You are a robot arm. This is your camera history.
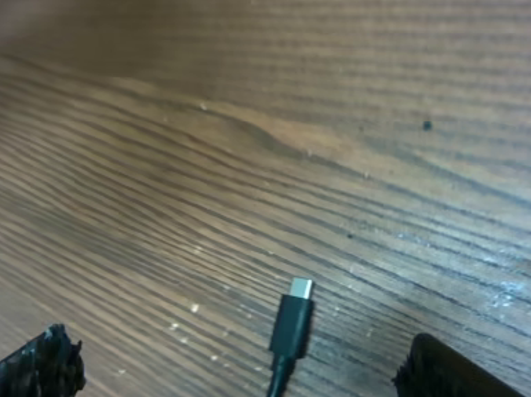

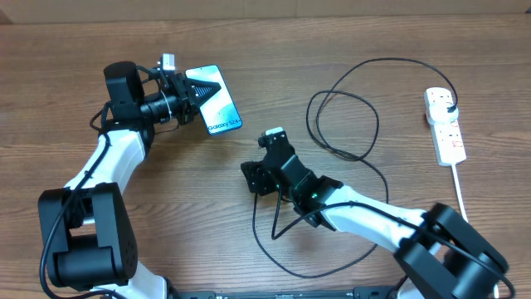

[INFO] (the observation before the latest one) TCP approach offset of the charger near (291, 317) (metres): 0.05
